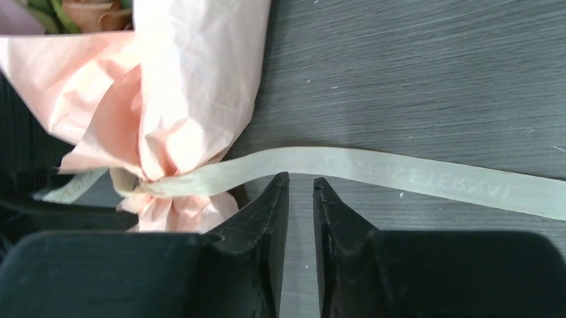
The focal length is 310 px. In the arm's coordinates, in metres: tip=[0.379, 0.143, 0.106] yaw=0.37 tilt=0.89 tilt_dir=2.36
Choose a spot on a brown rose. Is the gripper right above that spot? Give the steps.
Brown rose: at (95, 12)
Where the gripper would land: (356, 159)
Error right in the picture ≈ -0.170 m
Error up in the picture ≈ 0.106 m
Picture right, in the arm's axes = (cos(yaw), sin(yaw)) = (cos(0.37), sin(0.37)) = (0.932, 0.362)
Picture up, in the arm's axes = (-sin(yaw), cos(yaw)) = (-0.362, 0.932)
Move = error right × picture right + error up × picture up = -0.170 × (0.932, 0.362) + 0.106 × (-0.362, 0.932) = (-0.197, 0.037) m
New position = tip + move = (0.379, 0.143) + (-0.197, 0.037) = (0.182, 0.180) m
Length of the move = √((-0.197)² + 0.037²) = 0.200 m
Lined up (within 0.02 m)? 0.200 ≥ 0.02, so no
